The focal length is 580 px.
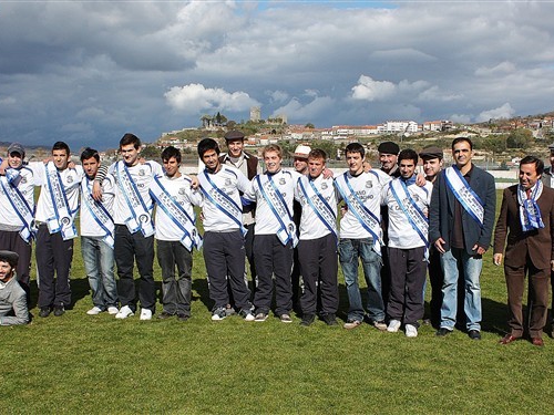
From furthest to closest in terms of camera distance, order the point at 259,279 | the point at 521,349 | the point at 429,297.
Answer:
the point at 429,297
the point at 259,279
the point at 521,349

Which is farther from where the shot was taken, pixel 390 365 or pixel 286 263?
pixel 286 263

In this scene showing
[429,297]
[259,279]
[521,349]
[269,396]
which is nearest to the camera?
[269,396]

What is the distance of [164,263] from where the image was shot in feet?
22.3

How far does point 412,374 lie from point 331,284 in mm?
1748

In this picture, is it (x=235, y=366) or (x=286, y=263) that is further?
(x=286, y=263)

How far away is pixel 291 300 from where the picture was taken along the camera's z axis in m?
6.95

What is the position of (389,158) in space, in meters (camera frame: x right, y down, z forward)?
(1.28, -0.56, 6.57)

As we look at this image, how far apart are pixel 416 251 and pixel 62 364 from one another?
3652 mm

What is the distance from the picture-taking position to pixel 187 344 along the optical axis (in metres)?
5.93

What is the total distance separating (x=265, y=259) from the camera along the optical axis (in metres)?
6.66

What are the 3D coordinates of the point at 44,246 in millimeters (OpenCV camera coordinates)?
(-2744, 460, 7074)

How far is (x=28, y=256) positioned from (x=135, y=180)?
170 cm

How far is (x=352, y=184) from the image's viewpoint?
6352 mm

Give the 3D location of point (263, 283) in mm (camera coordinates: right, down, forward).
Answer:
(-156, 887, 6763)

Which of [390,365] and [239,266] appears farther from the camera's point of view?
[239,266]

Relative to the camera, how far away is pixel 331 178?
6448 mm

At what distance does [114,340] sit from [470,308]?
375 cm

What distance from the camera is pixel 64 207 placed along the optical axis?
275 inches

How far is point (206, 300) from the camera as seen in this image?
7961mm

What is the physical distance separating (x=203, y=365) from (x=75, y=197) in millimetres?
2938

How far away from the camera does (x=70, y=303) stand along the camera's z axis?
7.37m

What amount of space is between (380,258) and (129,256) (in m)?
2.91
